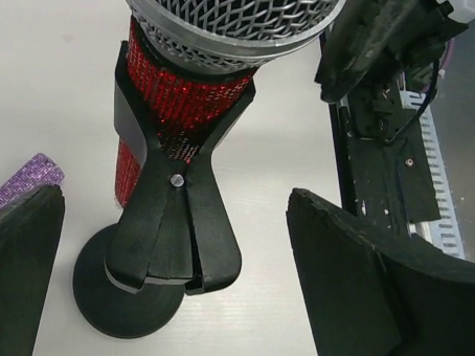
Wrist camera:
The z-distance from the camera to the microphone at (203,38) is 7.9 centimetres.
The lateral shift required before the jaws line up with the microphone at (203,38) is 0.7 centimetres right.
